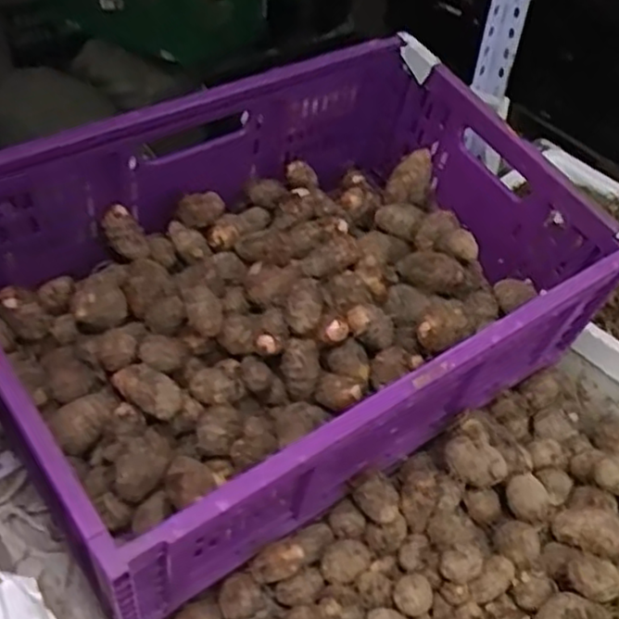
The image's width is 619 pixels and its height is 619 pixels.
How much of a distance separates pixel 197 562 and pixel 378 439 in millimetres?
205

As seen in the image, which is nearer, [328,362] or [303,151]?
[328,362]

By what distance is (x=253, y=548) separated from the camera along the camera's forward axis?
2.153 ft

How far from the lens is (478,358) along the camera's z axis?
2.011 ft

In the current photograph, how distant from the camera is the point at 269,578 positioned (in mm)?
636

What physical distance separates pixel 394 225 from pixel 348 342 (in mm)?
194

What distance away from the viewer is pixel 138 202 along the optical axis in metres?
0.793

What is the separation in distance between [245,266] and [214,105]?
0.555 ft

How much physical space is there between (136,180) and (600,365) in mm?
590

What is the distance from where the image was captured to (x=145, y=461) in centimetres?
63.9

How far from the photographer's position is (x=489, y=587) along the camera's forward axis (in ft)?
2.136

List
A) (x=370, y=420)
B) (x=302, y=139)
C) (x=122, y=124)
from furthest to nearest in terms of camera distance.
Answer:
1. (x=302, y=139)
2. (x=122, y=124)
3. (x=370, y=420)

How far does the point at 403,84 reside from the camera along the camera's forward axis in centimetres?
88.9

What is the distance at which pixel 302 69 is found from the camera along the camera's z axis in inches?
31.33

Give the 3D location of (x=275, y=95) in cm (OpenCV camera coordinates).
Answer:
(-3.7, -23.3, 79.9)

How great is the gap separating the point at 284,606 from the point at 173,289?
0.331 meters

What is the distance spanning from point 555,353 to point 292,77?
43.6 centimetres

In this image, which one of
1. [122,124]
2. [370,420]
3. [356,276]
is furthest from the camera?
[356,276]

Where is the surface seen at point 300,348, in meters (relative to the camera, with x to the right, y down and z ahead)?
(-0.009, 0.041, 0.722)

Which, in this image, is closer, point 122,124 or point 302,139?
point 122,124

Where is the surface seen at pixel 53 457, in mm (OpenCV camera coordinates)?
(-180, 104, 493)

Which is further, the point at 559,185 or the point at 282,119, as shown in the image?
the point at 282,119

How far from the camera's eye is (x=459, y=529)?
2.250 feet
